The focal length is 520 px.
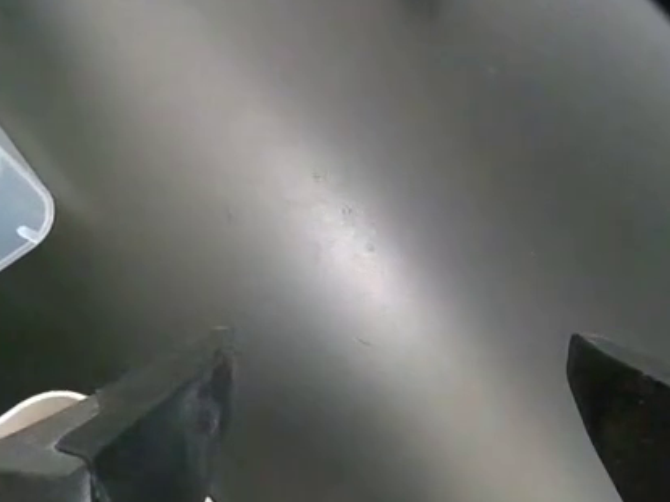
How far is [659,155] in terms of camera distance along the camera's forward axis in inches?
13.01

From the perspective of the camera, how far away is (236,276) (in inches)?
11.93

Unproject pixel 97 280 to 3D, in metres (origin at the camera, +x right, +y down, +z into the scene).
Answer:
(-0.133, 0.017, 0.301)

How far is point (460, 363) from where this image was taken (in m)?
0.293

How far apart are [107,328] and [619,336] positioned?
29.3 cm

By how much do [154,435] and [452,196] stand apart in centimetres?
27.0

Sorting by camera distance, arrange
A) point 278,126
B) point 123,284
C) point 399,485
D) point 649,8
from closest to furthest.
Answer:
point 399,485 < point 123,284 < point 278,126 < point 649,8

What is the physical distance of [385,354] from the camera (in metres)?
0.294

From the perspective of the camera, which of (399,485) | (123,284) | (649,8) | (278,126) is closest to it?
(399,485)

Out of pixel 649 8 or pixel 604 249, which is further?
pixel 649 8

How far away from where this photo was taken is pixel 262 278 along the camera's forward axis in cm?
30.3

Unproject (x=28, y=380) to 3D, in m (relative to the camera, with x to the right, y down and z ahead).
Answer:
(-0.164, 0.069, 0.286)

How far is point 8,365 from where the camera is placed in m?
0.288

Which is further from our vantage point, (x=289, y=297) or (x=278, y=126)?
(x=278, y=126)

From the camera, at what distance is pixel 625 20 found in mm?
357

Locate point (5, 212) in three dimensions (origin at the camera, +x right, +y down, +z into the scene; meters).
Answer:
(-0.162, -0.019, 0.266)

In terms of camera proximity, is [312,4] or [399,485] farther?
[312,4]

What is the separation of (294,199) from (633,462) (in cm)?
25.3

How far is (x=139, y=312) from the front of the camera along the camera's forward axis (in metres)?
0.297

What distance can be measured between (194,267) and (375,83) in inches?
6.37

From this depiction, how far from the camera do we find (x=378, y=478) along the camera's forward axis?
0.907ft

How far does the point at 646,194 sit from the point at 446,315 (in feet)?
0.507

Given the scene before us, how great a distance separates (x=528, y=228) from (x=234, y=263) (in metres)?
0.177
